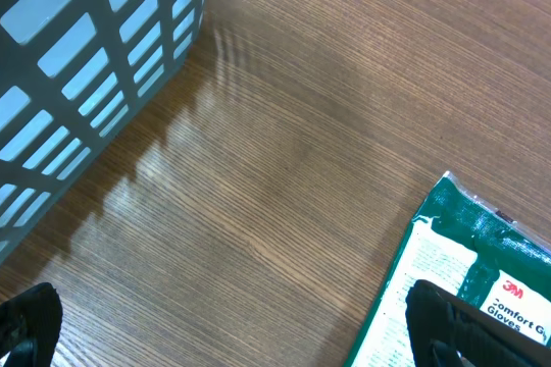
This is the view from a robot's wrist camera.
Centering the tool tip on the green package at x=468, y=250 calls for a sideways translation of 18cm right.
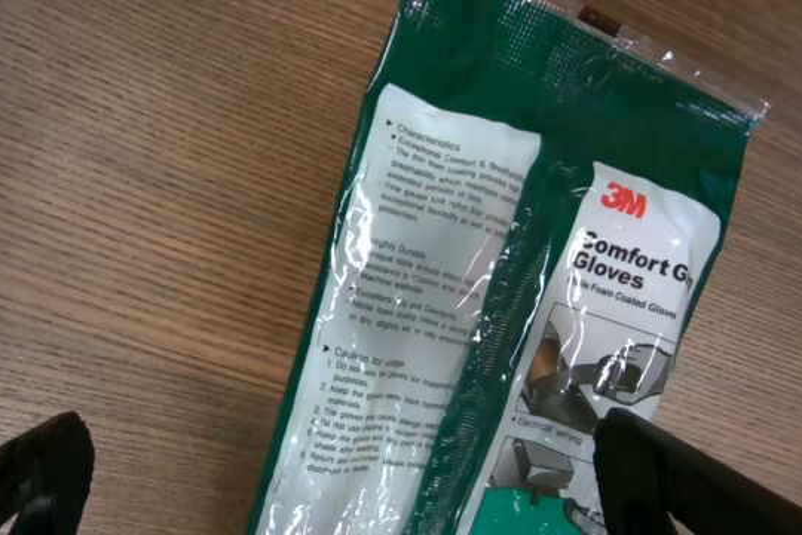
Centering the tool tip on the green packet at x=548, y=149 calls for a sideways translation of 6cm right.
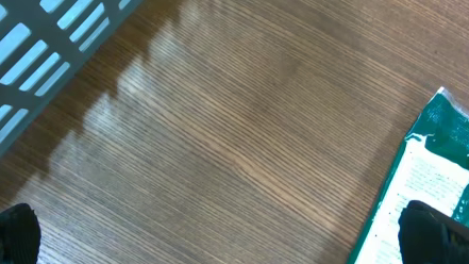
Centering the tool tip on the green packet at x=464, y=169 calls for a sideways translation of 18cm right.
